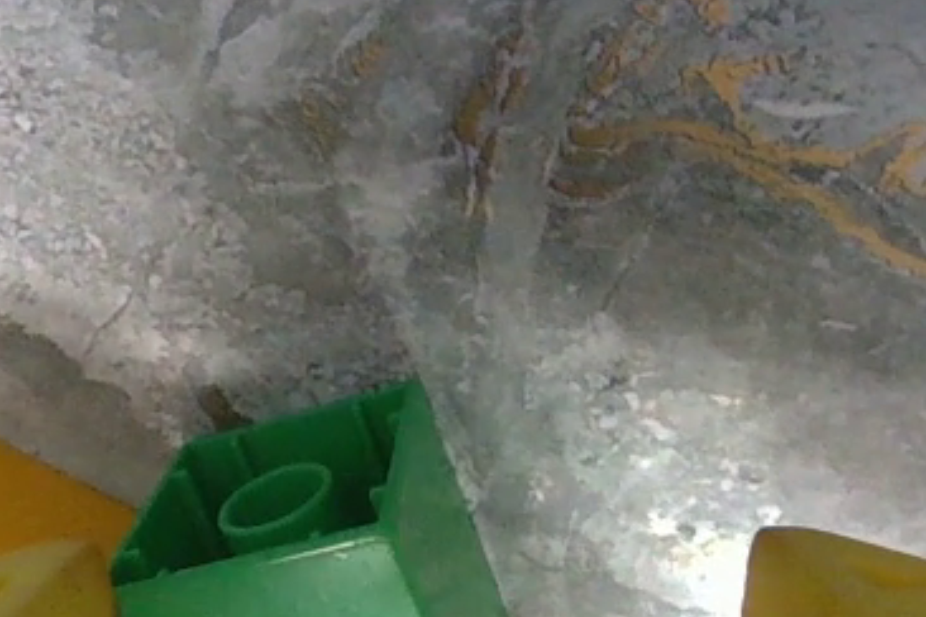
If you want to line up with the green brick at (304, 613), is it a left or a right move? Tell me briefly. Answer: Left, that's it.
